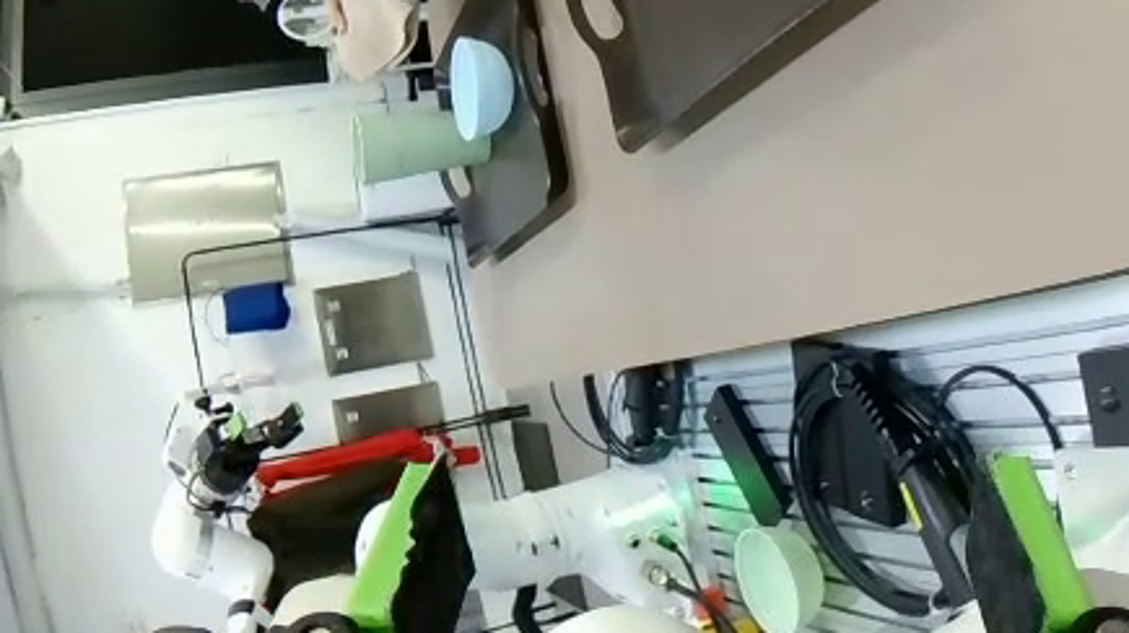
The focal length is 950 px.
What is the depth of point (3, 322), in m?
3.688
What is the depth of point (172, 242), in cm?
413.4
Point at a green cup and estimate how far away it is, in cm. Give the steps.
Location: (398, 141)
Opposite edges: (416, 109), (425, 173)
Apparent size = sqrt((425 - 416)^2 + (173 - 109)^2) = 65 px
True size ≈ 7.7 cm
Distance from the camera = focal length * true size / apparent size = 950 * 7.7 / 65 = 112.5 cm
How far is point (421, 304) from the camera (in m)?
4.660
